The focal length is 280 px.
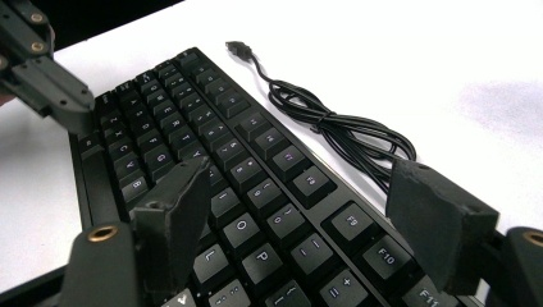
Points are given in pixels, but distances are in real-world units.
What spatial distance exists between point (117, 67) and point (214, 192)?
0.239 metres

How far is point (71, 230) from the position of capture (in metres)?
0.172

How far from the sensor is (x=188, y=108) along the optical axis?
197 millimetres

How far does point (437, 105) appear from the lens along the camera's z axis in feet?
0.605

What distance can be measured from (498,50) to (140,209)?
0.870 ft

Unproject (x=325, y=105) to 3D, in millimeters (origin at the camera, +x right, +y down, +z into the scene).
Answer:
(40, -35, 204)

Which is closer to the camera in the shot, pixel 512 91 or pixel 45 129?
pixel 512 91

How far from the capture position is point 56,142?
0.769 ft

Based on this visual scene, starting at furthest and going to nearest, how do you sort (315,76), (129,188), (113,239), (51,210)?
(315,76) > (51,210) > (129,188) > (113,239)

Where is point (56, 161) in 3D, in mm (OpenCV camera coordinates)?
(-169, 7, 218)

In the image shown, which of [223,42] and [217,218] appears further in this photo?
[223,42]

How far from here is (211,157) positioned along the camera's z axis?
0.170 metres

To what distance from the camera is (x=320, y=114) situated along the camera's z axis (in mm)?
181

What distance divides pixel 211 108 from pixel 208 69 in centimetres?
4.8

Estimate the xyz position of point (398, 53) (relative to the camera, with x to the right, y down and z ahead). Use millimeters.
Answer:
(106, -83, 229)

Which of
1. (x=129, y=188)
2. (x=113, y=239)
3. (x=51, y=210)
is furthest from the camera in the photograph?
(x=51, y=210)

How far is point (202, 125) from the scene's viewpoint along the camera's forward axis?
18.2 centimetres

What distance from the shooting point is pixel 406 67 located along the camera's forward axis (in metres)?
0.216

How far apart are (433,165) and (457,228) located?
0.107 m

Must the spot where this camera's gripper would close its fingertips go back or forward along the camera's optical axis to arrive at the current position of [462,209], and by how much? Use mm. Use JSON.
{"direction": "back", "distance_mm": 52}

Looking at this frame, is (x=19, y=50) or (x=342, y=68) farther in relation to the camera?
(x=342, y=68)

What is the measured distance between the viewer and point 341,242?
0.117 metres

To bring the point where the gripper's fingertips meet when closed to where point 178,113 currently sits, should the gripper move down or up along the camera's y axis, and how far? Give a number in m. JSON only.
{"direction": "up", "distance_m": 0.035}

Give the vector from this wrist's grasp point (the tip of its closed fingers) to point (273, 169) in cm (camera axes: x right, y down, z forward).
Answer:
(-0.8, 0.2, 3.9)

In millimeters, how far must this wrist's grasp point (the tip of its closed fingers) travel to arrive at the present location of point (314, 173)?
30

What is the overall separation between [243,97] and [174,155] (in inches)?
2.44

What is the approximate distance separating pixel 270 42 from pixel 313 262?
227 millimetres
